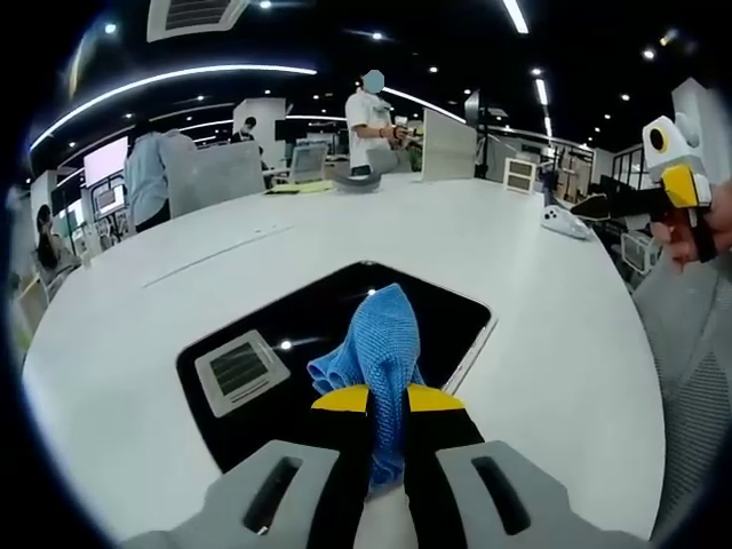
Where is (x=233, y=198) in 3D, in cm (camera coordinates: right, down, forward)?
(-63.4, -35.4, 86.6)

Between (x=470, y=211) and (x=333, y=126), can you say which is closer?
(x=470, y=211)

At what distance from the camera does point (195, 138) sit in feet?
12.55

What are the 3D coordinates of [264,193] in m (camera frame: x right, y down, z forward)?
(-0.438, -0.327, 0.801)

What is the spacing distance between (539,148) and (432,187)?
20.112 feet

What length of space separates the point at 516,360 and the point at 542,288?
0.14 meters

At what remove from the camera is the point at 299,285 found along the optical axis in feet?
0.80

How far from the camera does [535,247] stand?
1.185ft

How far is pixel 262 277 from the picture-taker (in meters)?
0.26

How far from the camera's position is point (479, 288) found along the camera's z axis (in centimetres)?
24.2

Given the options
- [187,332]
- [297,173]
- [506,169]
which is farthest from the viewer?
[297,173]

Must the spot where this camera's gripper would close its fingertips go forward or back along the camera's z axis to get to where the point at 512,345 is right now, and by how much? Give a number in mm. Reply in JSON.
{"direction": "forward", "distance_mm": 43}

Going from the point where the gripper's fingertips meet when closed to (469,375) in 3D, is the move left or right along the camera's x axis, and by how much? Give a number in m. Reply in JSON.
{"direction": "right", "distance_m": 0.063}

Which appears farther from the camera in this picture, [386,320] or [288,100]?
[288,100]

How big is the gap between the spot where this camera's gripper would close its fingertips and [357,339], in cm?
2.1

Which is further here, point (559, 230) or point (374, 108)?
point (374, 108)

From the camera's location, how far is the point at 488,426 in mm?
111

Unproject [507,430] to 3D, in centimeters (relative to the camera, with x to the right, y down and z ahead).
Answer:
(7.4, 8.7, 10.5)

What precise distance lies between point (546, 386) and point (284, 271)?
0.28 metres

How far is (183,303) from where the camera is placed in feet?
0.67

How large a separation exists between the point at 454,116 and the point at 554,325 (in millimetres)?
6456

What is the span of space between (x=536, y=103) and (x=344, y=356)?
6230 mm

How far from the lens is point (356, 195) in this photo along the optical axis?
0.70m

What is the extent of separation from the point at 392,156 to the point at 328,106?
16.563 feet

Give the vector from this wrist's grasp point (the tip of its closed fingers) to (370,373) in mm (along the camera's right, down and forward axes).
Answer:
(-2, -8, -19)

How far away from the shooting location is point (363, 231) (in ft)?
1.28

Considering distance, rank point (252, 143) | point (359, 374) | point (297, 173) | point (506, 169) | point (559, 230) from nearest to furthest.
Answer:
1. point (359, 374)
2. point (559, 230)
3. point (252, 143)
4. point (506, 169)
5. point (297, 173)
